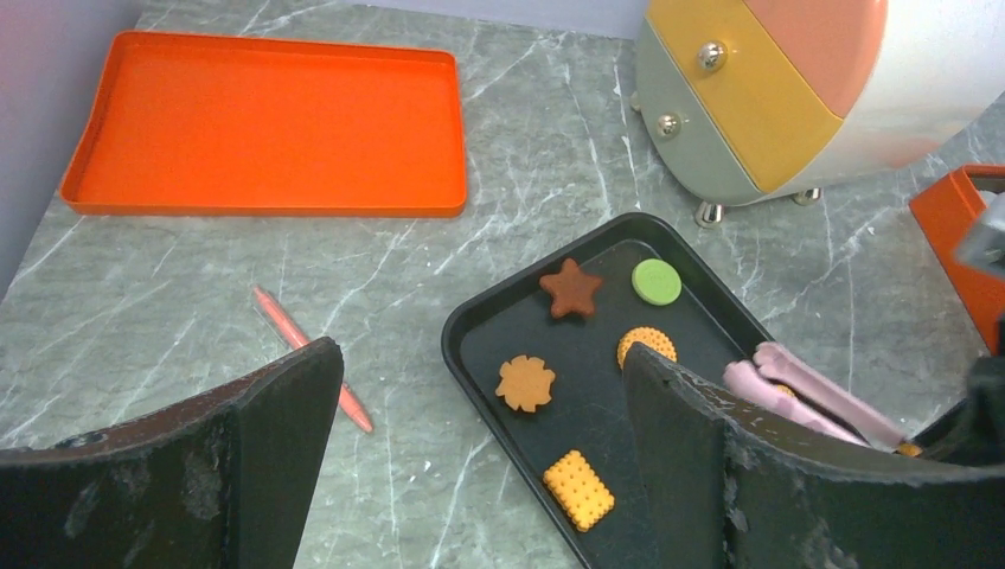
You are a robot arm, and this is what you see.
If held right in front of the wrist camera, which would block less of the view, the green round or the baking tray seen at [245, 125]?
the green round
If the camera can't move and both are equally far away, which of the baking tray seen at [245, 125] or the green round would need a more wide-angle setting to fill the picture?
the baking tray
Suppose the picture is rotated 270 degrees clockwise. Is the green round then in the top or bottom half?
top
